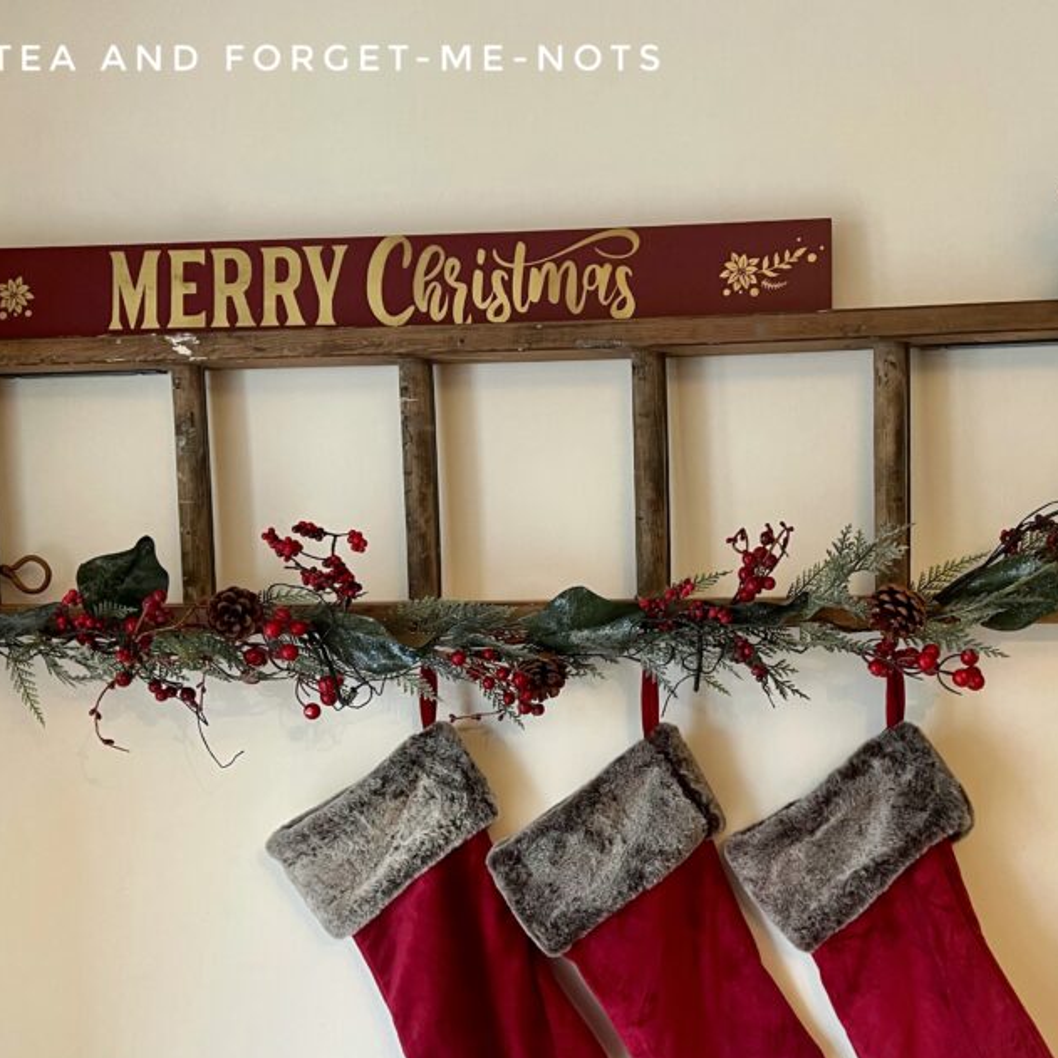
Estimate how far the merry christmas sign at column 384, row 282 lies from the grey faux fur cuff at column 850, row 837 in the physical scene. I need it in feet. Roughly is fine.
2 ft
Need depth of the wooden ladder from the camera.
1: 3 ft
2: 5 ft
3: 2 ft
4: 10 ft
2
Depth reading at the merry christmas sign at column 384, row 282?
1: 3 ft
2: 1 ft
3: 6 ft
3
